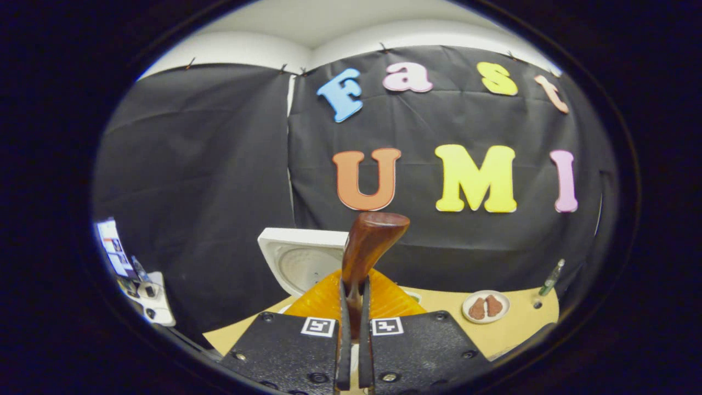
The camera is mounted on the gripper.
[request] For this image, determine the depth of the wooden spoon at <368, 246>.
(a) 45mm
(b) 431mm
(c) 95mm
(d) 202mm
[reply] c
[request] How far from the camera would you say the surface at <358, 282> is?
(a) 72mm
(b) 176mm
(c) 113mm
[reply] c
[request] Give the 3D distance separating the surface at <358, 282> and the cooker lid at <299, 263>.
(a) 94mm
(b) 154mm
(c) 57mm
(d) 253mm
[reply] d
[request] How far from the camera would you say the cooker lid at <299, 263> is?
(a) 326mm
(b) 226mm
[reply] a
